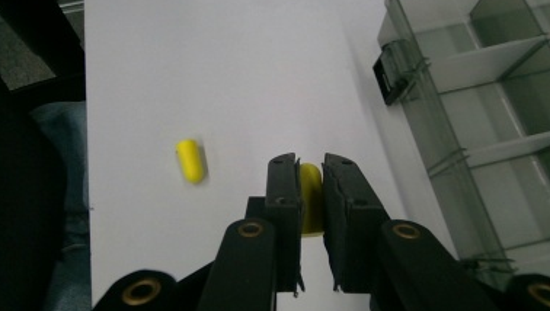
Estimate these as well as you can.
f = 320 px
What's the depth of pixel 178,122 in this frame in inches?
7.9 inches
Tell me the distance between the camera and pixel 316,71. [inches]
8.1 inches
What's the camera depth reading for pixel 245,96 in inches?
8.0 inches
